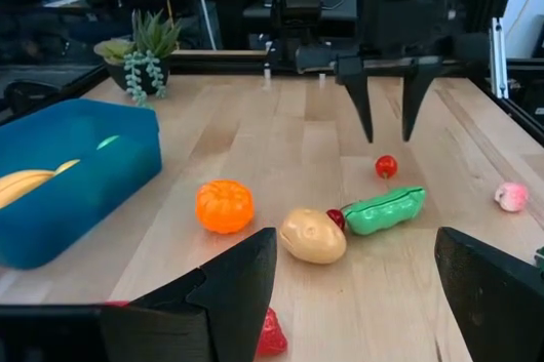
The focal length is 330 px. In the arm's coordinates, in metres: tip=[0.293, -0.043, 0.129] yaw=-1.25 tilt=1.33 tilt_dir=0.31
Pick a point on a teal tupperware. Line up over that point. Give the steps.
Teal tupperware: at (56, 134)
Spot straight below the gripper: below the image
Offset right in the image ≈ -0.309 m
Offset up in the image ≈ 0.262 m
Image right, in the arm's axes = (cos(yaw), sin(yaw)) = (cos(-1.25), sin(-1.25)) = (0.315, -0.949)
Image up, in the arm's axes = (-sin(yaw), cos(yaw)) = (0.949, 0.315)
Move = offset right × image right + offset up × image up = -0.309 × (0.315, -0.949) + 0.262 × (0.949, 0.315) = (0.151, 0.376) m
Goal = tip + move = (0.293, -0.043) + (0.151, 0.376) = (0.444, 0.333) m
Distance to move = √(0.151² + 0.376²) = 0.405 m
Lined up before the move (within 0.02 m)? 0.405 ≥ 0.02, so no
